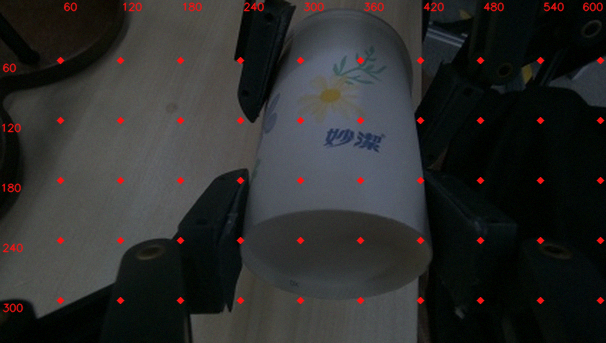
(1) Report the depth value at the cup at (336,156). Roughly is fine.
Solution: 7 centimeters
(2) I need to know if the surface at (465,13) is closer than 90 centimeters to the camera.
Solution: nope
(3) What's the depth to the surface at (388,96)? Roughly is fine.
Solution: 8 centimeters
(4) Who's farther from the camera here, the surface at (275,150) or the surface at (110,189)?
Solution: the surface at (110,189)
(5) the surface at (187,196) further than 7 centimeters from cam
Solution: yep
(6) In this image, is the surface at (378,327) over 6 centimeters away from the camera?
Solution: yep
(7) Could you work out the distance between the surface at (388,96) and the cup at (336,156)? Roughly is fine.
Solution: 3 centimeters
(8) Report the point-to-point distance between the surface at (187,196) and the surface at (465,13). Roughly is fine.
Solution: 156 centimeters
